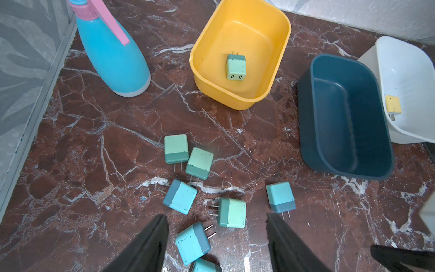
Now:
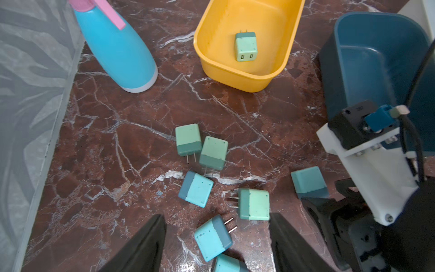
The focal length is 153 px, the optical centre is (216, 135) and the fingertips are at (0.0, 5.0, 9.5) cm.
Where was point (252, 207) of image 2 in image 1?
[231, 215]
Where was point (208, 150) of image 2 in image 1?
[195, 160]
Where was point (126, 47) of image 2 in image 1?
[124, 56]
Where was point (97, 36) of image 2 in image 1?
[96, 43]
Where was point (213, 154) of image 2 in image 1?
[199, 165]
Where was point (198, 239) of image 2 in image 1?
[179, 244]
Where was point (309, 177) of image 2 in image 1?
[281, 191]
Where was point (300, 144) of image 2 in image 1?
[275, 160]
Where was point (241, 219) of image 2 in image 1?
[219, 226]
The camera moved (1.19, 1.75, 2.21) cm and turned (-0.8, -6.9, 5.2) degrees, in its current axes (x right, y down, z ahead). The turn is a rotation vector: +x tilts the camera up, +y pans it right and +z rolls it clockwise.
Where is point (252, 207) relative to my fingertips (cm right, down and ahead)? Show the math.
Match in image 1: (231, 215)
Lens distortion: small
With the camera's turn undone = (231, 215) rotated by (0.8, 6.9, -5.2) degrees = (257, 211)
Parallax in x = 257 - 252 = 5 px, too small to triangulate
Depth ≈ 23.2 cm
Right of the camera ≈ 5.5 cm
Down from the camera ≈ 10.3 cm
From the fingertips = (right, down, depth) - fingertips = (5.5, 10.3, 23.2) - (0.0, 5.0, 9.5) = (5.5, 5.3, 13.7) cm
Between the fingers? no
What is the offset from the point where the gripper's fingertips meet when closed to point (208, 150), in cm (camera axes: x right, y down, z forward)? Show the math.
Match in image 1: (195, 160)
Lens distortion: small
With the camera's turn undone = (195, 160) rotated by (0.8, 6.9, -5.2) degrees = (216, 159)
Parallax in y = 159 - 150 = 9 px, too small to triangulate
Depth ≈ 25.2 cm
Right of the camera = (x - centre x) × depth / focal length = (208 - 216) × 25.2 / 153 = -1.3 cm
Down from the camera = (y - centre y) × depth / focal length = (150 - 135) × 25.2 / 153 = 2.5 cm
From the fingertips = (right, down, depth) - fingertips = (-1.3, 2.5, 25.2) - (0.0, 5.0, 9.5) = (-1.3, -2.5, 15.7) cm
Between the fingers? no
